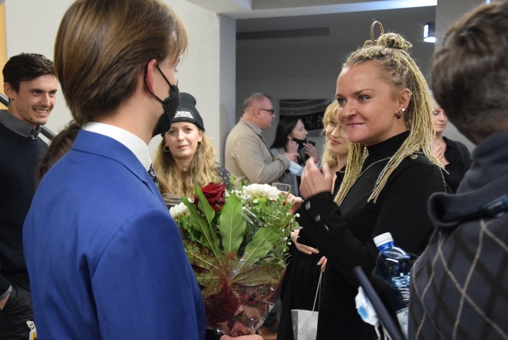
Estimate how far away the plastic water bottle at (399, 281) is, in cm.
108.5
